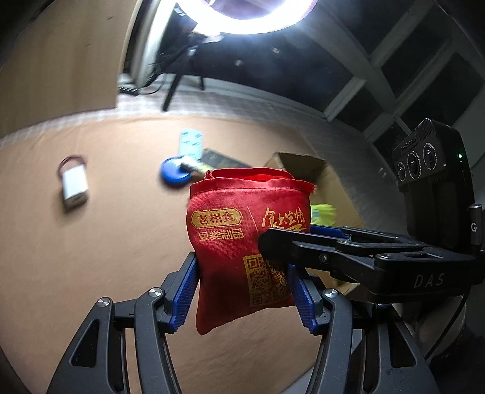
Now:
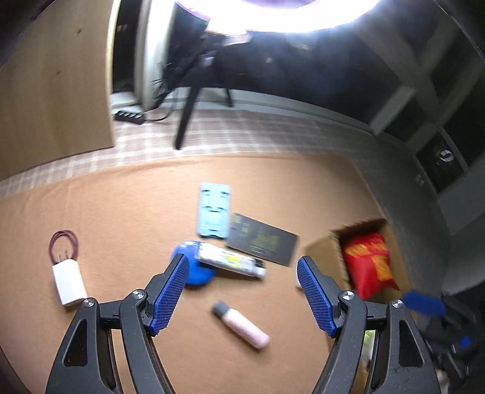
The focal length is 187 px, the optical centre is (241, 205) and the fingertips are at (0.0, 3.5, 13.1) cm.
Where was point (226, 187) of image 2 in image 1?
[199, 132]
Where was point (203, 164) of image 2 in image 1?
[183, 120]
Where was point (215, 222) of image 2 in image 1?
[191, 150]
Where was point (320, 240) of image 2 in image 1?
[267, 162]
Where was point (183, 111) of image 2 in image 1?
[168, 90]
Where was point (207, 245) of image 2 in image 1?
[186, 157]
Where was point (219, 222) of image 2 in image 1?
[194, 150]
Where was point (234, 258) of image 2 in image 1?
[205, 166]
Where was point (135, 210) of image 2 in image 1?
[133, 142]
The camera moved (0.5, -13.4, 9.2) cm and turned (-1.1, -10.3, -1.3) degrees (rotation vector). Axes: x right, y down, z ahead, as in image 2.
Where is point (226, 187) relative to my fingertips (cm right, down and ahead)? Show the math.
Same point in image 1: (199, 132)
Lens distortion: too large to triangulate
Estimated depth ≈ 28.3 cm
Right of the camera = (x − centre x) × depth / focal length = (226 − 241) × 28.3 / 187 = -2.3 cm
Down from the camera = (y − centre y) × depth / focal length = (187 − 205) × 28.3 / 187 = -2.7 cm
Offset = (right, down, depth) − fingertips = (-2.3, -2.7, 28.3) − (0.0, 3.5, 13.1) = (-2.3, -6.2, 15.2) cm
If I closed now, would that point be between the fingertips? no
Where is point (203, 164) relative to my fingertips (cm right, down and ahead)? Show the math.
Same point in image 1: (183, 120)
Lens distortion: too large to triangulate
Estimated depth ≈ 30.0 cm
Right of the camera ≈ -6.3 cm
Down from the camera ≈ -6.8 cm
Offset = (right, down, depth) − fingertips = (-6.3, -6.8, 30.0) − (0.0, 3.5, 13.1) = (-6.3, -10.3, 16.9) cm
If I closed now, would that point be between the fingertips? no
